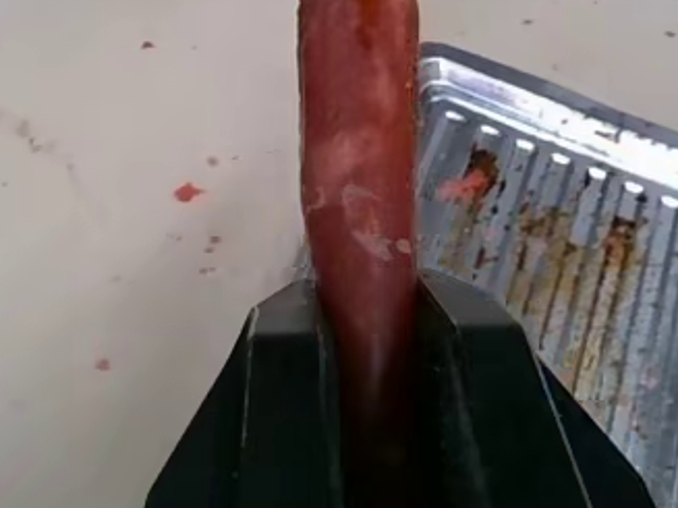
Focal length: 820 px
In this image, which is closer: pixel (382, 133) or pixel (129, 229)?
Pixel (382, 133)
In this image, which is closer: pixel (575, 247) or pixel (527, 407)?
Pixel (527, 407)
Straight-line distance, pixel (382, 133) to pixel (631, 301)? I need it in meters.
About 0.175 metres
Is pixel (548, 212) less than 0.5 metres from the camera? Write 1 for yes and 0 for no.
1
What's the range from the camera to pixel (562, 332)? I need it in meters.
About 0.235 metres
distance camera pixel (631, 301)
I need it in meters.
About 0.242 metres
